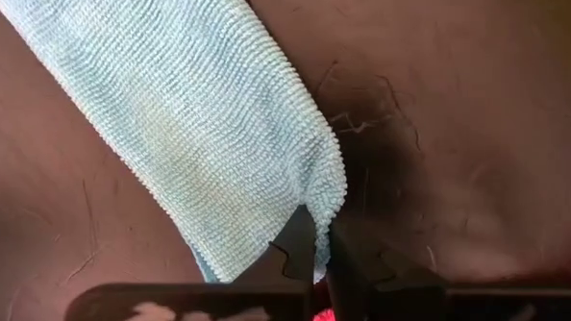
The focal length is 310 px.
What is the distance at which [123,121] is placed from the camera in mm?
118

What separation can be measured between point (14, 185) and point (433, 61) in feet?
0.599

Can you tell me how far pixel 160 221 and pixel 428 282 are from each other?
111 millimetres

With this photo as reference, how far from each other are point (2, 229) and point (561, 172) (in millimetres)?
235

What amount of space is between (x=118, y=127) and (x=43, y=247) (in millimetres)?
79

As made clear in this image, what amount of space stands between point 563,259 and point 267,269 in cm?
11.4

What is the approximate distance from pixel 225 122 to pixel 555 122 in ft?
0.365

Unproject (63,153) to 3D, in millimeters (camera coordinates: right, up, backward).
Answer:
(-96, 3, -134)

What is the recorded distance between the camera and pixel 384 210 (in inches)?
4.57

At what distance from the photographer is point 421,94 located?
10.8 centimetres

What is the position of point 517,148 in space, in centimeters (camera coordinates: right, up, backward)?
(8.0, 0.4, -10.6)

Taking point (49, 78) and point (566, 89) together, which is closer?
point (566, 89)

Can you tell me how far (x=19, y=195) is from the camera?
14.2 centimetres

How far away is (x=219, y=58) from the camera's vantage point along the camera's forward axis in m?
0.106

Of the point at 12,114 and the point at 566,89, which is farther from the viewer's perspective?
the point at 12,114

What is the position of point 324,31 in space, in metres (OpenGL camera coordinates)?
(0.013, 0.045, -0.108)

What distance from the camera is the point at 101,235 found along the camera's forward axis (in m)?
0.139

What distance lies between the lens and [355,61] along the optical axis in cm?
10.9

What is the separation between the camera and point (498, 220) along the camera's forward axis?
0.111 m

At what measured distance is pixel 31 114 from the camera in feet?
0.434

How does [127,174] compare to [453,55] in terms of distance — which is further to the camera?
[127,174]
